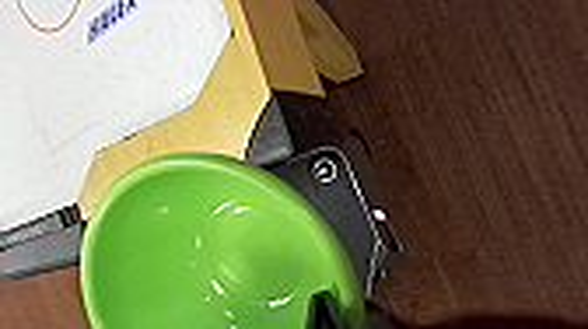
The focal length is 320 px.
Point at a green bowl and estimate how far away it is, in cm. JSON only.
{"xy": [211, 250], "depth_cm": 16.7}
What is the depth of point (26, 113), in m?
0.40
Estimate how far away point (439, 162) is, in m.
0.92
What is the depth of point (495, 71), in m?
0.83
